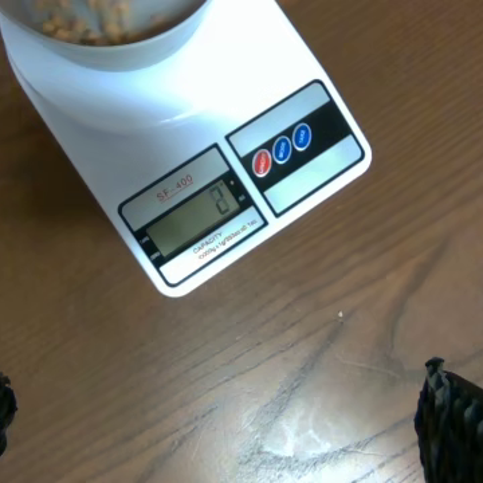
the white scale at x=212, y=141 gripper-relative location (mm; positive means right and down and forward) ... (-3, -14, 177)
Euclidean distance to the blue MODE button at x=302, y=134 from fingertips (mm) ... 193
the display at x=212, y=203 from gripper fingertips (mm) ... 163
